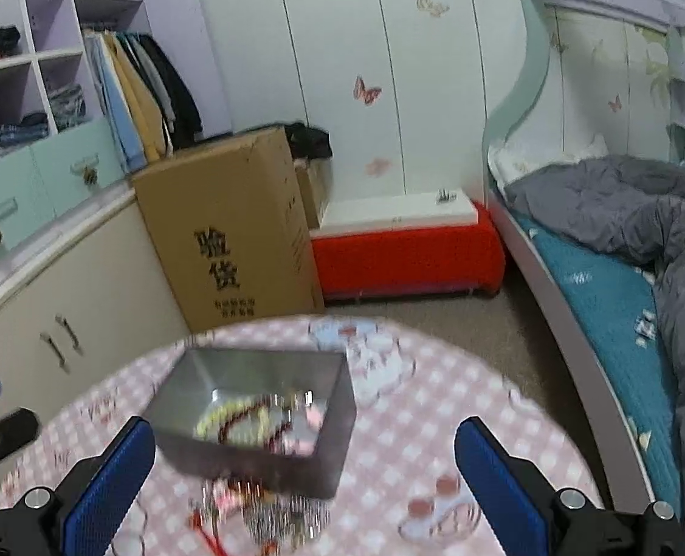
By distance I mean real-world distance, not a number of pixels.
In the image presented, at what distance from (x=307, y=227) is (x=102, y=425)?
1.22 m

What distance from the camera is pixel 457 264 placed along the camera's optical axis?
1464 mm

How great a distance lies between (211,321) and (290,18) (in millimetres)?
1305

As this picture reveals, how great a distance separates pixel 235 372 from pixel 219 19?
1666 millimetres

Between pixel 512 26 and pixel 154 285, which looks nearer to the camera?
pixel 154 285

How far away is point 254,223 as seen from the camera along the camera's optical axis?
3.514 feet

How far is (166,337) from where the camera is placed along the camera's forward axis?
1.19 m

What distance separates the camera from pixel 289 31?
1.36 metres

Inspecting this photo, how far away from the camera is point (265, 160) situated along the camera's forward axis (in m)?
1.00

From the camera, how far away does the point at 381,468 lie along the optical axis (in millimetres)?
251

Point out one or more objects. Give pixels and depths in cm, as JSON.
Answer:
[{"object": "metal box", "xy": [268, 406], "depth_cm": 31.0}]

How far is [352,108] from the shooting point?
5.014ft

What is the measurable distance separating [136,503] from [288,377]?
6.83 inches

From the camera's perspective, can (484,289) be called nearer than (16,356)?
No

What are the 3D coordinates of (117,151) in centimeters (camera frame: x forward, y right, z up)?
(108.1, -75.7, 46.3)

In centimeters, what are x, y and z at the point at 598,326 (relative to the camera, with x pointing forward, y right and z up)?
(72.3, 60.0, -9.2)

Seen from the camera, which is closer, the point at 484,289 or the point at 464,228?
the point at 464,228

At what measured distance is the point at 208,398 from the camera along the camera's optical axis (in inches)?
12.68
